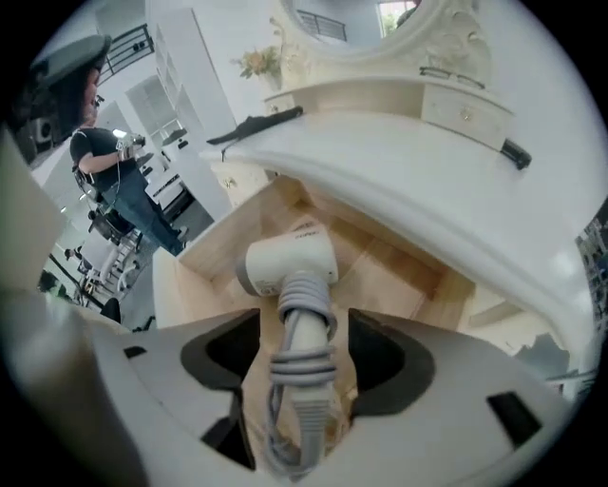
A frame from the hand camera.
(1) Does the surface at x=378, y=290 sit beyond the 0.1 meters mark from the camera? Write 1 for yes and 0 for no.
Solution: 1
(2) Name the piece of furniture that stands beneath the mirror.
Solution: A white vanity or dressing table
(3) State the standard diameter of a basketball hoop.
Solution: 18 inches (about 46 cm)
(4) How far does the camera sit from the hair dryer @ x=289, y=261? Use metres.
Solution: 0.142 meters, roughly.
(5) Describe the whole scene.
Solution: A gripper reaches over an open wooden drawer holding a white hair dryer with its grey cord wrapped around the handle. The drawer belongs to a white dressing table with an ornate mirror, and a few dark items lie on the tabletop. In the background on the left, a person in a dark shirt and jeans stands in a bright room with white walls.
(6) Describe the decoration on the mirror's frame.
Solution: The cream-coloured frame has ornate, raised carvings with curling shapes.
